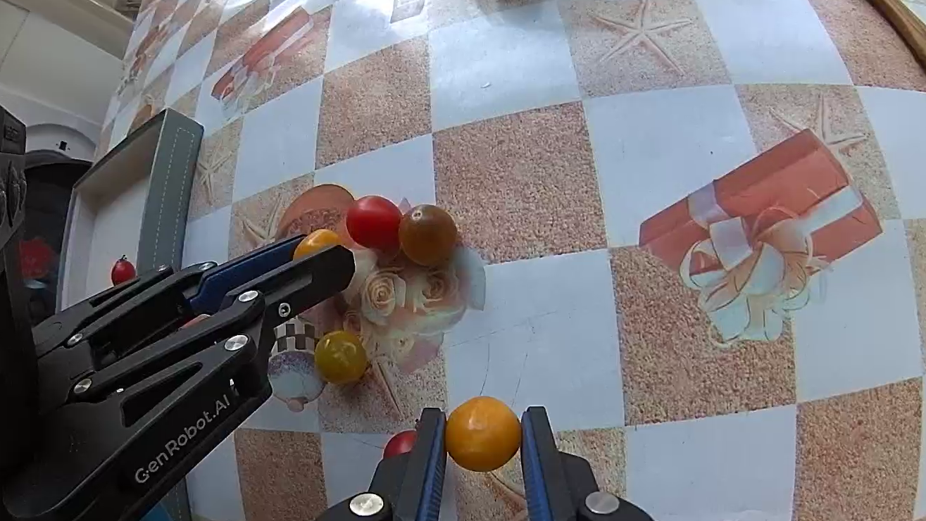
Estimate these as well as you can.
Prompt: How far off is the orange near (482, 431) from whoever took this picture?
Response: From where the picture was taken, the orange near (482, 431) is about 0.109 meters away.

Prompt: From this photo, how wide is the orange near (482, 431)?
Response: The real width of the orange near (482, 431) is roughly 0.021 meters.

